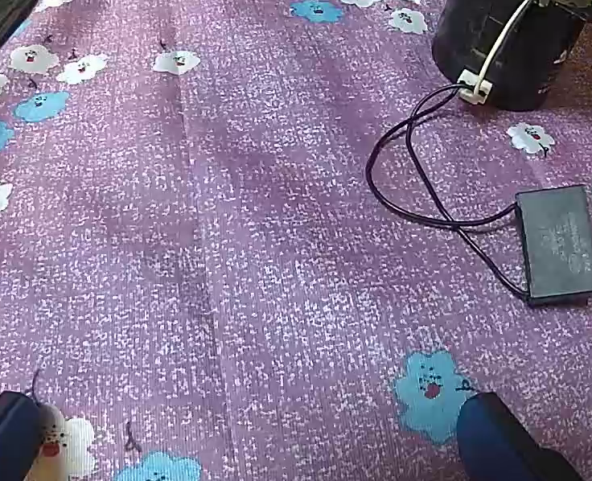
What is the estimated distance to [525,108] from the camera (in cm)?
18.2

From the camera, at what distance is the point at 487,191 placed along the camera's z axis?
15.6 cm

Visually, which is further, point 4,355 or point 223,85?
point 223,85

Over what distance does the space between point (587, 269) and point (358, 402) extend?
7.6cm

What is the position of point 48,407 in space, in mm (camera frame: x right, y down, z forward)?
(-60, 41, 105)

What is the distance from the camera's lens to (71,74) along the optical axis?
0.176 meters

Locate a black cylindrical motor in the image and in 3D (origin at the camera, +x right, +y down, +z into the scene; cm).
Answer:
[509, 31], at (7.5, -7.2, 14.9)

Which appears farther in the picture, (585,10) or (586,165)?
(586,165)

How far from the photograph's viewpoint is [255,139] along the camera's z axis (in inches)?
6.32

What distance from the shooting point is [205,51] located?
18.7 centimetres

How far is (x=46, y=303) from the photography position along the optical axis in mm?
121

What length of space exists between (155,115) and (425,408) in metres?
0.128

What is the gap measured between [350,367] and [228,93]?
0.107 m

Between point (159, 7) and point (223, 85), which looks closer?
point (223, 85)

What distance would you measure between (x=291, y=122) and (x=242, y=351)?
3.26 inches

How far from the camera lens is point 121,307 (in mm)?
123

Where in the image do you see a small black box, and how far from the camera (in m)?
(557,245), 0.128 m

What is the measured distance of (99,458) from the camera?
0.328ft

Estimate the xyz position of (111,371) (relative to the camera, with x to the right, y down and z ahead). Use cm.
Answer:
(-4.5, 3.2, 11.3)
